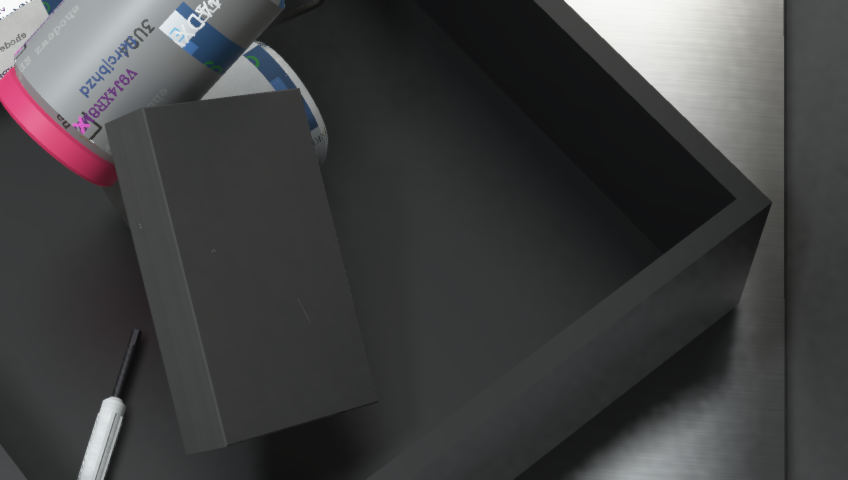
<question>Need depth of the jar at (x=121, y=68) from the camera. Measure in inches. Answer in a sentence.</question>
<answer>It's roughly 38.0 in from the lens.</answer>
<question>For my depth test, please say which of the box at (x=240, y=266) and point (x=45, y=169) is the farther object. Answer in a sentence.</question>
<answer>Point (x=45, y=169) sits farther back.</answer>
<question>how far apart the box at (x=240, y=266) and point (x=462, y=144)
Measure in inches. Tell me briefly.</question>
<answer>~8.7 in</answer>
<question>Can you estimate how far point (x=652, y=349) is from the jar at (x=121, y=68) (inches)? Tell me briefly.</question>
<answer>Somewhere around 12.8 in.</answer>
